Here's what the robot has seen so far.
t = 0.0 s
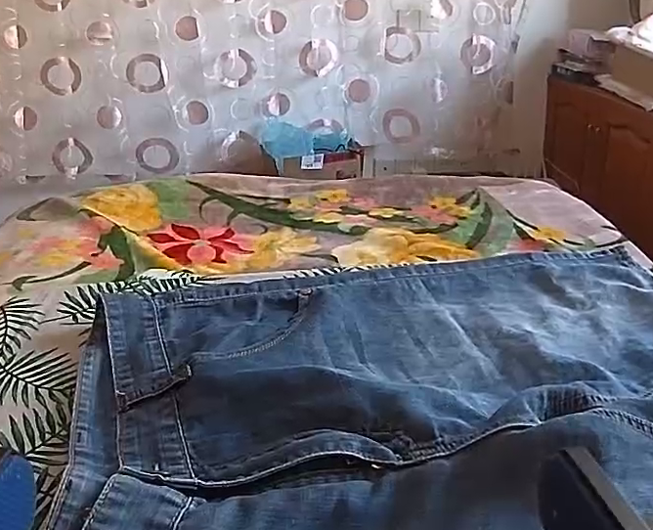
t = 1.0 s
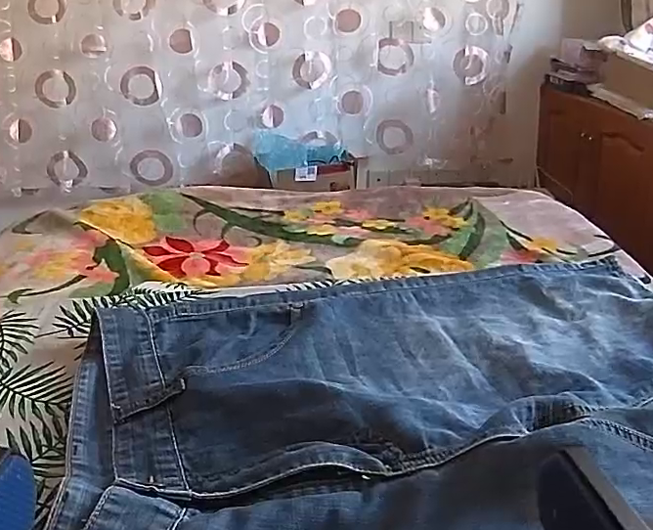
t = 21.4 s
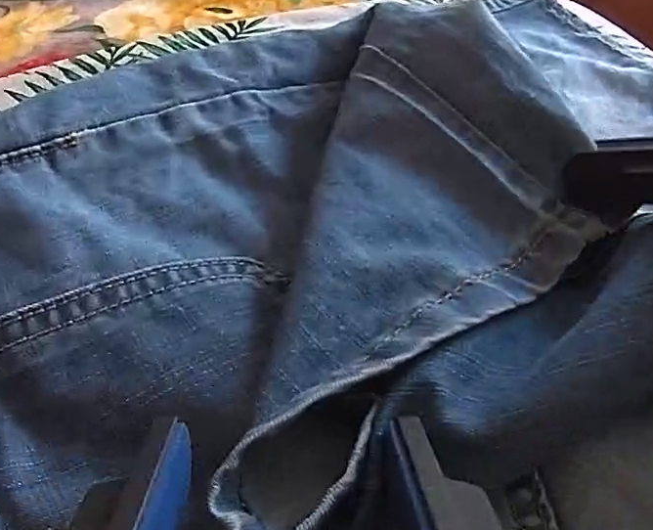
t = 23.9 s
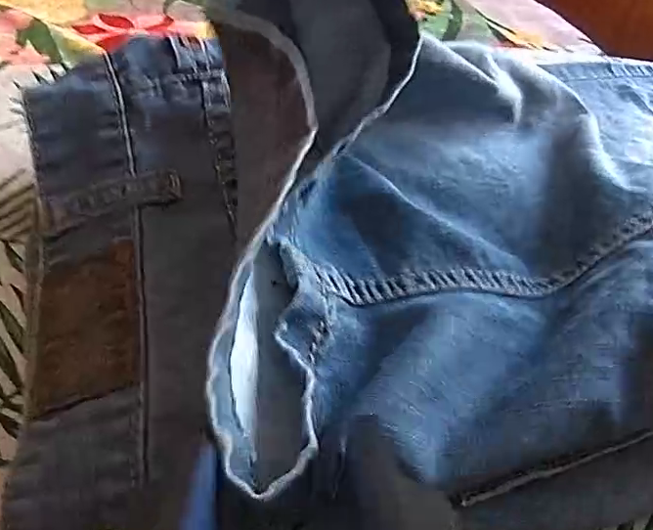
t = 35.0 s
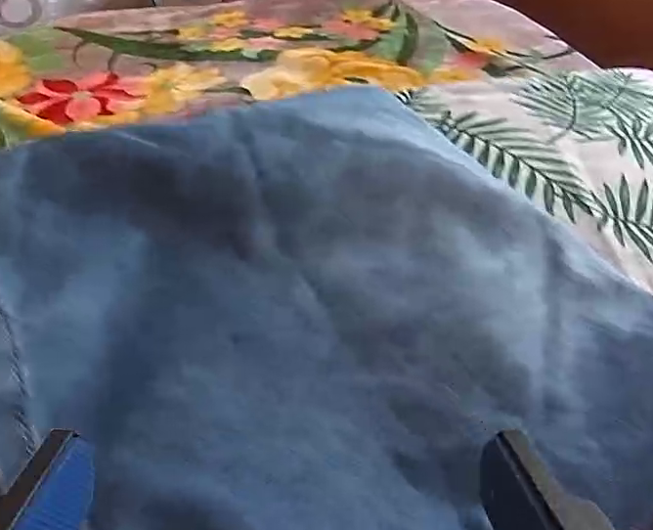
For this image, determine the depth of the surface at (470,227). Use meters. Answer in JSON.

{"estimate_m": 0.23}

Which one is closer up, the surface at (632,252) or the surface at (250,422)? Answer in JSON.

{"estimate": "surface at (250,422)"}

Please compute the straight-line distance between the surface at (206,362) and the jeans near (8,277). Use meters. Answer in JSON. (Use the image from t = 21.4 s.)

{"estimate_m": 0.06}

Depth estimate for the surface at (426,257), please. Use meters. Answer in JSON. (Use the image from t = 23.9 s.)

{"estimate_m": 0.18}

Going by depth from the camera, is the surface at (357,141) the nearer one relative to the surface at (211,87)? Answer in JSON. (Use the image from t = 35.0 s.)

{"estimate": true}

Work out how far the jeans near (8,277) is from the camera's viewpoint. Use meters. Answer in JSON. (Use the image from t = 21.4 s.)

{"estimate_m": 0.14}

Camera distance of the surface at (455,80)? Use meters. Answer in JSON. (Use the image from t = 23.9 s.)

{"estimate_m": 0.26}

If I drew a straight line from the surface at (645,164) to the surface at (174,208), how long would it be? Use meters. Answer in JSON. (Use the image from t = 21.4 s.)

{"estimate_m": 0.13}

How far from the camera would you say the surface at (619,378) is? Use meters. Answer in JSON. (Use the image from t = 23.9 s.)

{"estimate_m": 0.14}

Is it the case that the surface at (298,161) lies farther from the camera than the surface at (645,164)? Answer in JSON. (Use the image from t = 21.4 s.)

{"estimate": true}

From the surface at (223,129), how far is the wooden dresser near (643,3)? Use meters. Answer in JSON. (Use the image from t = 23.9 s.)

{"estimate_m": 1.70}

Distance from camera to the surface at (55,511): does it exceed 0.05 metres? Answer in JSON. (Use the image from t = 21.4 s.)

{"estimate": true}

